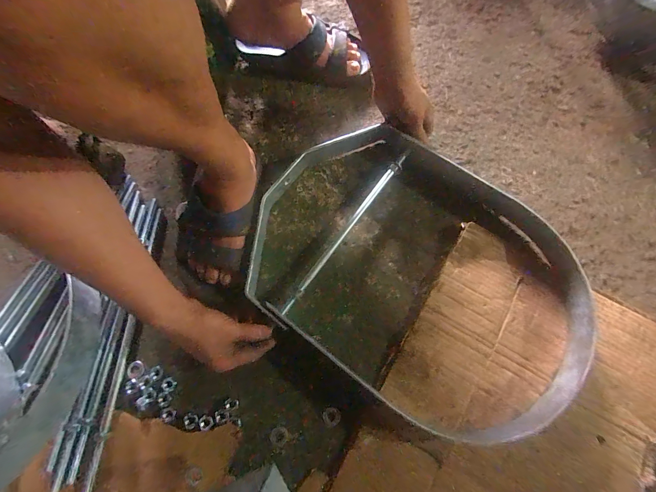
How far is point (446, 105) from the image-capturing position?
22.72 inches

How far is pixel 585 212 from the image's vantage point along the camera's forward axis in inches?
20.38

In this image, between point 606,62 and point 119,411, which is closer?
point 119,411

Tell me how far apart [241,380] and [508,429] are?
387mm

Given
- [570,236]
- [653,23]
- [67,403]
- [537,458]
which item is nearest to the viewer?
[67,403]

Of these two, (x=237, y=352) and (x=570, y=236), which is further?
(x=570, y=236)

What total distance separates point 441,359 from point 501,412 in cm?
10.3

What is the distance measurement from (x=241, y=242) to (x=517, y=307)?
445mm

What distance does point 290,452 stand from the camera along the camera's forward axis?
41.0 centimetres

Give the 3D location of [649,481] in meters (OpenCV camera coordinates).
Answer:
(0.439, 0.322, 0.400)

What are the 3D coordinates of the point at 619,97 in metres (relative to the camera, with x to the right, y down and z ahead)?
(0.574, -0.292, 0.576)

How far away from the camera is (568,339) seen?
17.25 inches

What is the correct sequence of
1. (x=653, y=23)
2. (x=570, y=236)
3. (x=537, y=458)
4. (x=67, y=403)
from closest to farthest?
(x=67, y=403)
(x=537, y=458)
(x=570, y=236)
(x=653, y=23)

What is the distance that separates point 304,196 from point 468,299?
321mm

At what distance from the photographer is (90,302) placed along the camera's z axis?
0.395 m

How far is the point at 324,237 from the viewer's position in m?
0.501

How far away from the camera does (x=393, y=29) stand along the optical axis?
1.313 feet

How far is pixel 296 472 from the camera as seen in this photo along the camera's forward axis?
15.76 inches

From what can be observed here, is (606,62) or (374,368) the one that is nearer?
(374,368)

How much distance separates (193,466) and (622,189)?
0.852 metres

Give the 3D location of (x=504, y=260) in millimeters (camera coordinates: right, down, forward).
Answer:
(289, 23, 477)

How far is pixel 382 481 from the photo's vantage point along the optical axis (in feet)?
1.324

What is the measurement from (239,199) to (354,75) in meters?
0.354
